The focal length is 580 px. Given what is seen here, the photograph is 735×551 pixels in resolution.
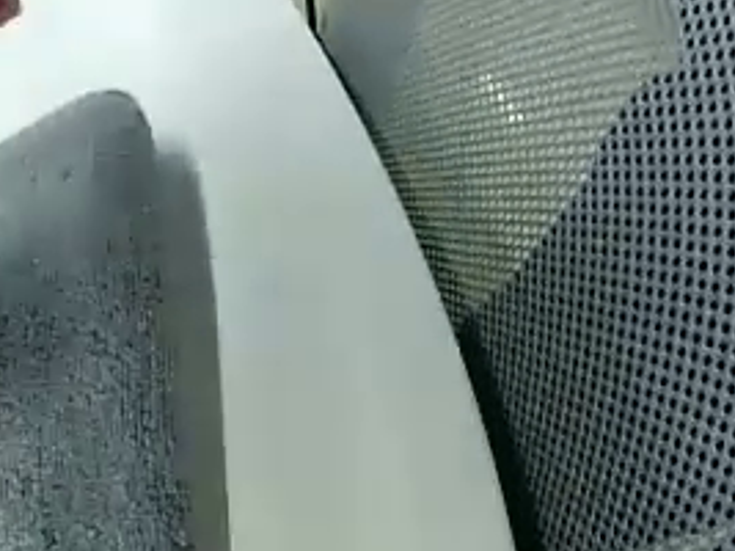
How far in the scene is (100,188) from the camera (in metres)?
0.16

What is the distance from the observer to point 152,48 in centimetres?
26.0

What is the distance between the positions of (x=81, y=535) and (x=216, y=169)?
133mm

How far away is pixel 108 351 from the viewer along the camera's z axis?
0.13m

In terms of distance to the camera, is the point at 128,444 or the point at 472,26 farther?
the point at 472,26

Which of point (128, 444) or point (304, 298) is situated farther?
point (304, 298)

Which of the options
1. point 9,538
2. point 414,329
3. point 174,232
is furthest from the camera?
point 174,232

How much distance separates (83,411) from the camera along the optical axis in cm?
12.3

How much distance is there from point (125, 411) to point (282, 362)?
0.144 ft

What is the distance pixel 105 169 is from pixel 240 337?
2.76 inches

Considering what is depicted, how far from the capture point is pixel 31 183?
16.6 centimetres

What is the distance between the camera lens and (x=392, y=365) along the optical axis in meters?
0.15

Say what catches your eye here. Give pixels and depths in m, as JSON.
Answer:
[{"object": "white table", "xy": [334, 376], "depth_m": 0.149}, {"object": "grey towel", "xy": [4, 428], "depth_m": 0.120}]

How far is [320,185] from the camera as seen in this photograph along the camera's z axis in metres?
0.19

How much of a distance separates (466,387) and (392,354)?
2.2cm

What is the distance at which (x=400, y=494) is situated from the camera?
0.425ft

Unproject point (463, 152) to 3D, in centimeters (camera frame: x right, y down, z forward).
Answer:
(3.2, -3.8, 18.0)

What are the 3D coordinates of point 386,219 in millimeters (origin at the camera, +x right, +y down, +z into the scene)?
(6, -17, 181)
